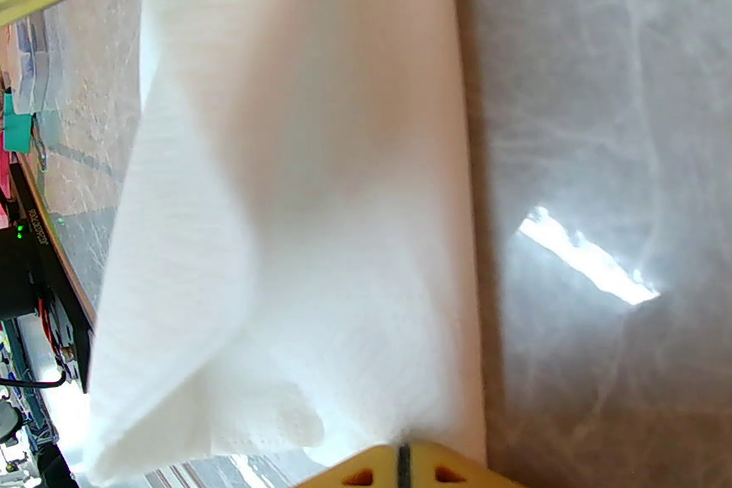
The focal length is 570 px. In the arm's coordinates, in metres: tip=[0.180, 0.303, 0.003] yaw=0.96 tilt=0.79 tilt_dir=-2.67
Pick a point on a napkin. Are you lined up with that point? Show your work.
Napkin: pixel (290, 279)
Spot straight below the gripper: (413, 443)
Offset right in the picture ≈ -0.019 m
Offset up in the picture ≈ 0.029 m
Picture right, in the arm's axes = (cos(yaw), sin(yaw)) = (cos(0.96), sin(0.96)) = (0.574, 0.819)
Picture up, in the arm's axes = (-sin(yaw), cos(yaw)) = (-0.819, 0.574)
Move = offset right × picture right + offset up × picture up = -0.019 × (0.574, 0.819) + 0.029 × (-0.819, 0.574) = (-0.035, 0.001) m
New position = tip + move = (0.180, 0.303) + (-0.035, 0.001) = (0.145, 0.304) m
Distance to move = √((-0.035)² + 0.001²) = 0.035 m
Lined up (within 0.02 m)? 0.035 ≥ 0.02, so no
